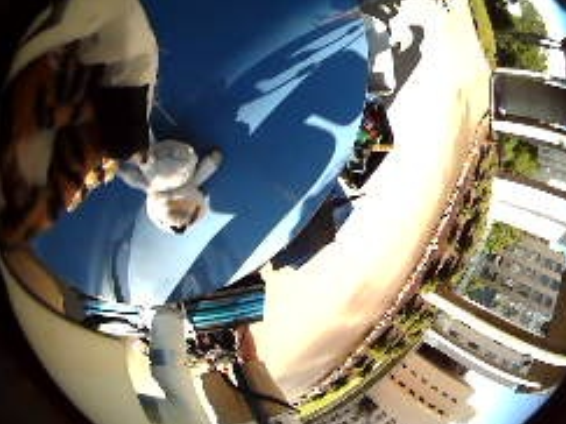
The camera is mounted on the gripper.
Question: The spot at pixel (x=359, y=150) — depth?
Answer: 1010mm

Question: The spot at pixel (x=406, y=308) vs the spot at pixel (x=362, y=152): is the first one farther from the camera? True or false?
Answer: true

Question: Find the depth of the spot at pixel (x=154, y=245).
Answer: 292mm

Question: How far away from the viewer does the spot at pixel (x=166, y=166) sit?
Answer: 200mm

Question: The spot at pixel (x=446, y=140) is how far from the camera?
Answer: 2129mm

